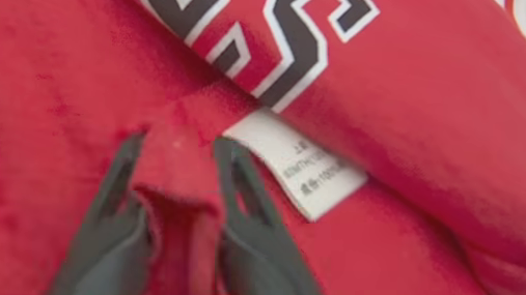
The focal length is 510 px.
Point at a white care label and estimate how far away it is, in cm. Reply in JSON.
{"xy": [320, 180], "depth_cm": 11.5}
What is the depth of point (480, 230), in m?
0.11
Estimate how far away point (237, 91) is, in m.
0.12
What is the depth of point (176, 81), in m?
0.12
